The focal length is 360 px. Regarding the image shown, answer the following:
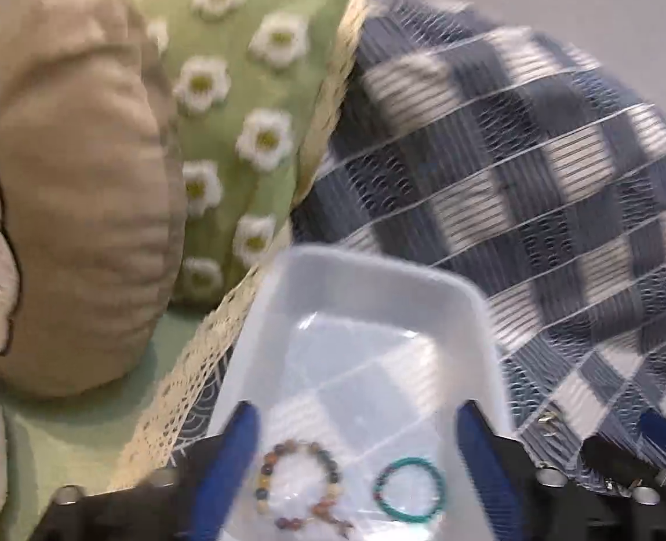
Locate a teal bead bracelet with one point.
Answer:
[410,490]

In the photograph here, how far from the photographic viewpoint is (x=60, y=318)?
0.170 meters

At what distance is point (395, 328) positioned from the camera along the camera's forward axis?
37.8cm

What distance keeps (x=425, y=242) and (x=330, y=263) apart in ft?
0.363

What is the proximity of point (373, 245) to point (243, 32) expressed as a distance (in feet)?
0.856

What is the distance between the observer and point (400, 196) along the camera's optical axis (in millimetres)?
369

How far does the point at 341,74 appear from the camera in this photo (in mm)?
317

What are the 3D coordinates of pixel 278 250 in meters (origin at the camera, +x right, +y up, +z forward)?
(-0.051, 0.019, 0.333)

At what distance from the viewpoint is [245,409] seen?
10.9 centimetres

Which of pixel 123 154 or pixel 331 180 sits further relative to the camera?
pixel 331 180

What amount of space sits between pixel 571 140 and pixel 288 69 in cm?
30.3

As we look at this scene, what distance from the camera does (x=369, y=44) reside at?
0.309 meters

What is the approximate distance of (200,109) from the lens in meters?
0.248

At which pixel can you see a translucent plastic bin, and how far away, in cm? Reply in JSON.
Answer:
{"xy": [371, 285], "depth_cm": 36.3}

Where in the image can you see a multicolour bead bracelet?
[299, 485]

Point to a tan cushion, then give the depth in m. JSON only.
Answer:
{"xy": [82, 198], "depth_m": 0.149}

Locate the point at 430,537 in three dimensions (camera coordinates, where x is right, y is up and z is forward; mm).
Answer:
(76, -209, 215)

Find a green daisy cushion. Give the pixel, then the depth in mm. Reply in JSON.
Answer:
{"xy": [250, 105], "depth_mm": 254}

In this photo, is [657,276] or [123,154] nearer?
[123,154]

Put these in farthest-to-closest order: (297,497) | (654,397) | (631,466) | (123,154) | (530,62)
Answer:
(654,397)
(530,62)
(297,497)
(123,154)
(631,466)

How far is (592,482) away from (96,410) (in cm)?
50.0

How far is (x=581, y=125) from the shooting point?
1.007 feet
